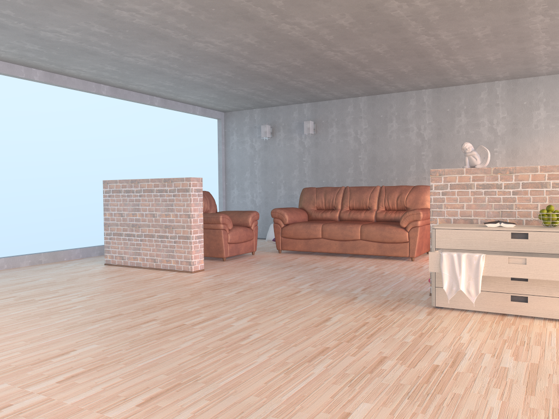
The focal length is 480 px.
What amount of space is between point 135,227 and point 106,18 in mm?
2384

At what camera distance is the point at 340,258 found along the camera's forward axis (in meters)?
6.36

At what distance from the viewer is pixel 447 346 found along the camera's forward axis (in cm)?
272

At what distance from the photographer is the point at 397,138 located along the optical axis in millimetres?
7829

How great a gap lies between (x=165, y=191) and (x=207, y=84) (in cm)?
228

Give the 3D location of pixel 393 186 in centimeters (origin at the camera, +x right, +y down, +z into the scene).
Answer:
(165, -33, 698)

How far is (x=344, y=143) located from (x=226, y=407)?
6.73 m

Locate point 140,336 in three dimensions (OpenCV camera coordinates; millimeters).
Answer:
(-857, 783, 2974)

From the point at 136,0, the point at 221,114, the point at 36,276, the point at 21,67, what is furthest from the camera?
the point at 221,114

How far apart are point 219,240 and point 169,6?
117 inches

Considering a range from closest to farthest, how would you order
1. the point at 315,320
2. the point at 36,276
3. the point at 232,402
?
the point at 232,402, the point at 315,320, the point at 36,276

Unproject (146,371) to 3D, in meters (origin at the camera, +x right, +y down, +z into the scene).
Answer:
(-0.66, 0.80, 2.39)

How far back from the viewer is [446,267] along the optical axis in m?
3.33

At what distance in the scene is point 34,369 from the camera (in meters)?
2.43

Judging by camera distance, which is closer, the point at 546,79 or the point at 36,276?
the point at 36,276

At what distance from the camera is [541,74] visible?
6.68 metres

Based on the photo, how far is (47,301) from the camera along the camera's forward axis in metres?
4.00

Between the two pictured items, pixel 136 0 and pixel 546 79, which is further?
pixel 546 79

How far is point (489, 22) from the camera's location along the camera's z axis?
180 inches

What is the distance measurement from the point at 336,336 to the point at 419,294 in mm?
1455

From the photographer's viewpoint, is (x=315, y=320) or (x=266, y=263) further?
(x=266, y=263)

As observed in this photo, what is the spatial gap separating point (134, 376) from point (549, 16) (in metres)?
4.62

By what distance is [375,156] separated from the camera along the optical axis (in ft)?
26.3
